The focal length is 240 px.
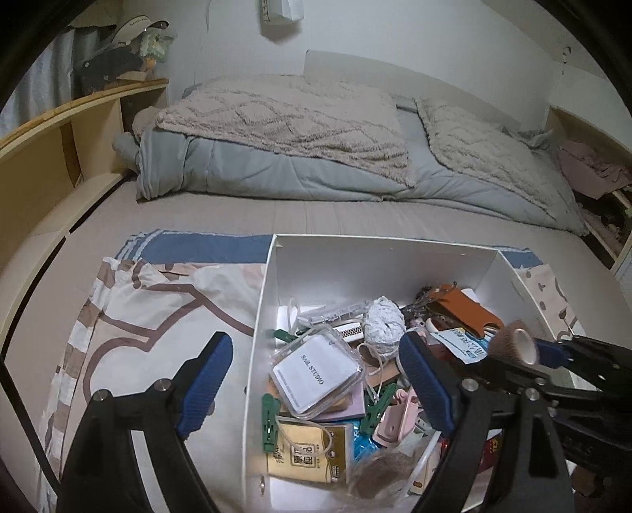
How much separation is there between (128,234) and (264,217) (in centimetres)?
30.1

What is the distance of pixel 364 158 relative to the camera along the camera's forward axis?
56.4 centimetres

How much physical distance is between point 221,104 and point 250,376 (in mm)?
619

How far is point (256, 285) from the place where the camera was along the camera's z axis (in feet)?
1.048

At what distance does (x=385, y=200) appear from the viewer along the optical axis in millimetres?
614

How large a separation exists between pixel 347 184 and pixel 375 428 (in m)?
0.526

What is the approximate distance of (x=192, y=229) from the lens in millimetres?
431

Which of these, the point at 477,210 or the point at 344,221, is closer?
the point at 344,221

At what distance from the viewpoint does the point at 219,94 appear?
1.597ft

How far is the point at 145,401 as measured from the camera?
0.196 ft

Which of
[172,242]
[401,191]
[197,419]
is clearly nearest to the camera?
[197,419]

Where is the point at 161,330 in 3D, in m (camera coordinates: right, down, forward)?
(-0.194, 0.077, 0.260)

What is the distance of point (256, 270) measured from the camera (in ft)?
1.091

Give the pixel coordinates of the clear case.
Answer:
(316, 373)

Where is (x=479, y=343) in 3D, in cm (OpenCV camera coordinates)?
(17.0, 7.6, 19.8)

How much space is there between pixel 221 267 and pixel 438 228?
499 millimetres

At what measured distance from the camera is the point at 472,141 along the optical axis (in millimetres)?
602

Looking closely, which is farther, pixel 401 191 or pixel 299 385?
pixel 401 191
